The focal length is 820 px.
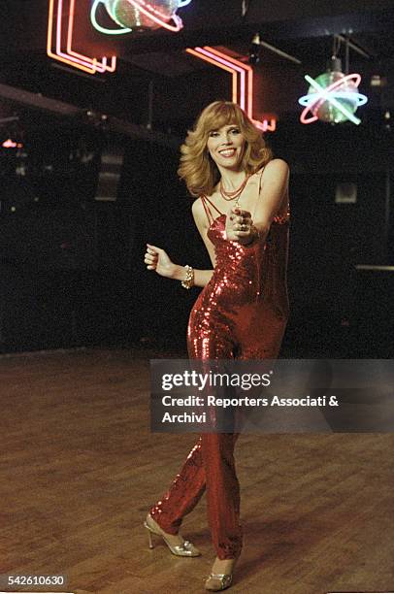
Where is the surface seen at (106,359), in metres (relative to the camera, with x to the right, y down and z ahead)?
(-0.94, 0.65, 8.47)

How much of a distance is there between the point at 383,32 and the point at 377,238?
13.1 feet

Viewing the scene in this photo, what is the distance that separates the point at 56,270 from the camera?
9484 millimetres

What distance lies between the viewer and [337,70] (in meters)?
7.20

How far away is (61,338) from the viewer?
949 centimetres

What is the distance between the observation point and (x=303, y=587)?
2.19 m

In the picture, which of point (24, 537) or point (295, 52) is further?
point (295, 52)

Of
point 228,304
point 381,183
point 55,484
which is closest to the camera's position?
point 228,304

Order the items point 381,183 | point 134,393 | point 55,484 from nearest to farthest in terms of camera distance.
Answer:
point 55,484 → point 134,393 → point 381,183

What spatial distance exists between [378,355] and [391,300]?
62cm

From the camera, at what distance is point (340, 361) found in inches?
357

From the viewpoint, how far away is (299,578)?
7.41 ft

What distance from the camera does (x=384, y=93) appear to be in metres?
9.97

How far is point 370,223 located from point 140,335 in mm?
3627

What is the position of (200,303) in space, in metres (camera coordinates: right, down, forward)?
(0.01, 0.02, 2.23)

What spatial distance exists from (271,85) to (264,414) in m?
5.38

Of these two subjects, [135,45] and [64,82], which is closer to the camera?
[135,45]

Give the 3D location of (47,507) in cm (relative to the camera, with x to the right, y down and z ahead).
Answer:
(-55, 77, 301)

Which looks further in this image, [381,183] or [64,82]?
[381,183]

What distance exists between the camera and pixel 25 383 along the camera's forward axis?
647 cm

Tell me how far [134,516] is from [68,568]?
1.97 ft

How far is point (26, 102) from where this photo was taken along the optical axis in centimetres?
709

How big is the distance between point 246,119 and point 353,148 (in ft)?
30.1
